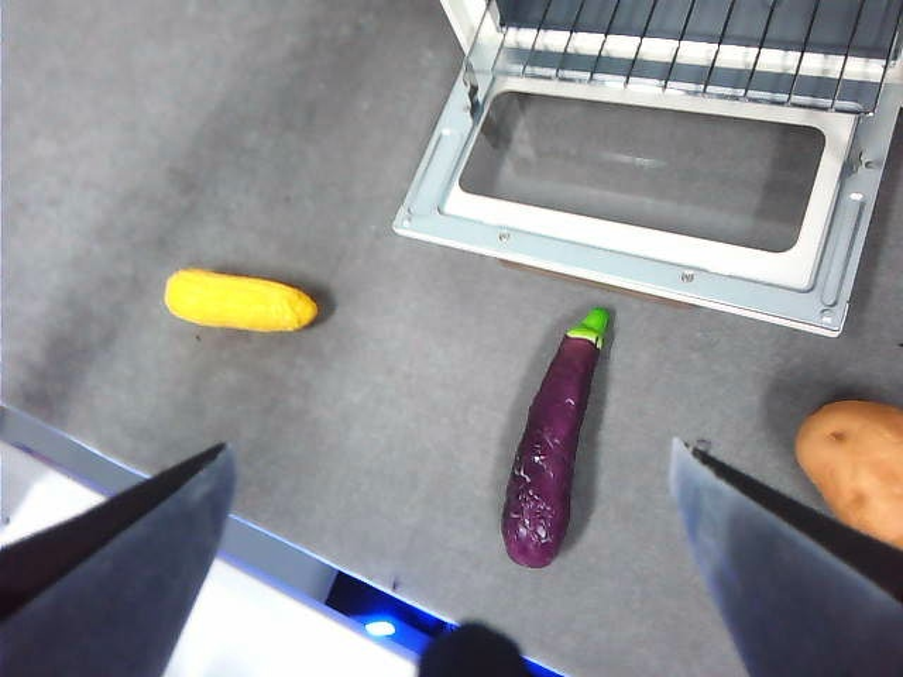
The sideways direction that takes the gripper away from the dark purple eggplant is left.
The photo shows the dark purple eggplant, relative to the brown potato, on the left.
